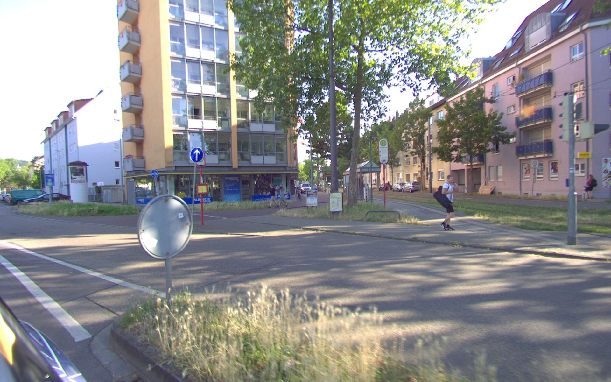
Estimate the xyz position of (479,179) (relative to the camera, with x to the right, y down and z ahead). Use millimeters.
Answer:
(24008, -1354, 42675)

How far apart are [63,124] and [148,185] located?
3537 cm

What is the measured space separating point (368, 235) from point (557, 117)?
82.5 feet

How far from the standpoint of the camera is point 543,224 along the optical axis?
1020 cm

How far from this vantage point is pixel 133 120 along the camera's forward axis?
3053 cm

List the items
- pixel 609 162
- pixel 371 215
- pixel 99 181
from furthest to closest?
1. pixel 99 181
2. pixel 609 162
3. pixel 371 215

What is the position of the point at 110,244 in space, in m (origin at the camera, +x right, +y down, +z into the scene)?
(-5.37, 1.50, 8.97)

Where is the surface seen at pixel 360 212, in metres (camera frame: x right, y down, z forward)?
(2.95, 1.07, 15.73)

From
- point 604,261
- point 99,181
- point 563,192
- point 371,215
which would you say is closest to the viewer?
point 604,261

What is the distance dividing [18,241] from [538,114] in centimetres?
3378

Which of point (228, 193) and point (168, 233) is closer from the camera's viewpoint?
point (168, 233)

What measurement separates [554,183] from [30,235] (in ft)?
110

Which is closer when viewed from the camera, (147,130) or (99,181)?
(147,130)

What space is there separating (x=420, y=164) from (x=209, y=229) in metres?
45.0

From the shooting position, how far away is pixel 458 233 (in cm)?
918

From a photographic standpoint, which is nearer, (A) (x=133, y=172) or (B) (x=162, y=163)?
(B) (x=162, y=163)

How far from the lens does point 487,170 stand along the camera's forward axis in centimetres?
3435

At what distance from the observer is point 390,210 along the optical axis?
15.7m

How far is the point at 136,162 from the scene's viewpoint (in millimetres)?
28423

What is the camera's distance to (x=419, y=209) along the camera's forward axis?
15.8 m

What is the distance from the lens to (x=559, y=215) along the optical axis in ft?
41.8

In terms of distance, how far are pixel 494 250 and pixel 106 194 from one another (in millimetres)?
41021

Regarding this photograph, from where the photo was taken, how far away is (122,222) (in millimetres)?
15910
